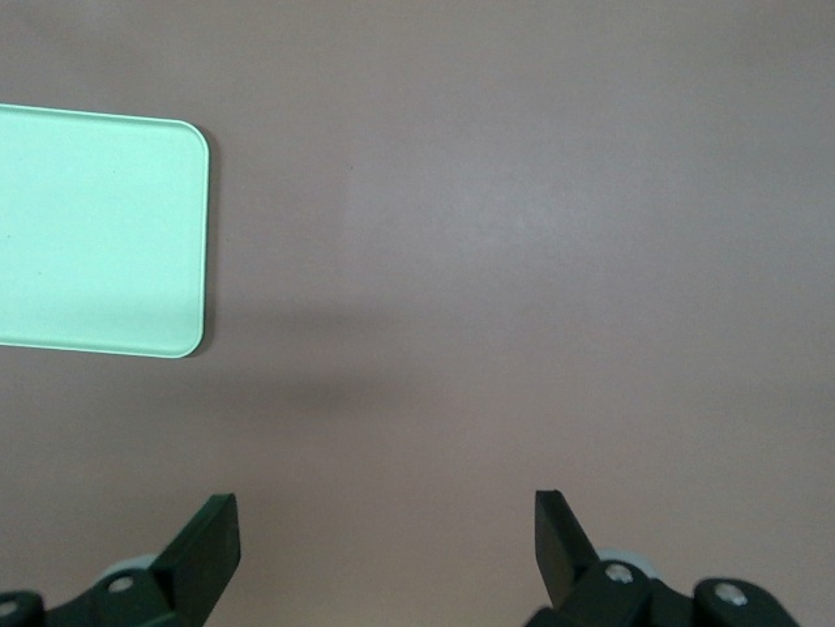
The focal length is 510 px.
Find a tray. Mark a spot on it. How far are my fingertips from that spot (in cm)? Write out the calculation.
Where the fingertips would meet: pixel (387, 499), depth ≈ 16.4 cm
Tray: pixel (106, 192), depth ≈ 56.2 cm
Forward = object depth - fingertip depth = 56.2 - 16.4 = 39.8 cm
Right of the fingertips ≈ -34.2 cm
Down from the fingertips ≈ -19.8 cm
Total distance = √(forward² + right² + down²) = √(39.8² + (-34.2)² + (-19.8)²) = 56.1 cm
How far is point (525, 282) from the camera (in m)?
0.58
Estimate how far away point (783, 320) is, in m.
0.59
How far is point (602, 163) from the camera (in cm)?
56.9
